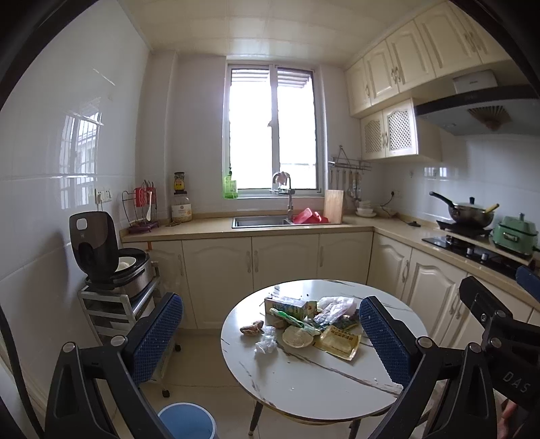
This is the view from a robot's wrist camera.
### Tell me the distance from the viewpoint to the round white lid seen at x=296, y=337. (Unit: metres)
0.525

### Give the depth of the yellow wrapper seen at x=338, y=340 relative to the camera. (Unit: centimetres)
49.5

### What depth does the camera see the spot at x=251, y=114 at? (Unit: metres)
1.858

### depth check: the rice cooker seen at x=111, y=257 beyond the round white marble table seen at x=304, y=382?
Yes

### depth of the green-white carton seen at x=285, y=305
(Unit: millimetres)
621

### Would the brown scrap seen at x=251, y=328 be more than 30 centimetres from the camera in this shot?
Yes

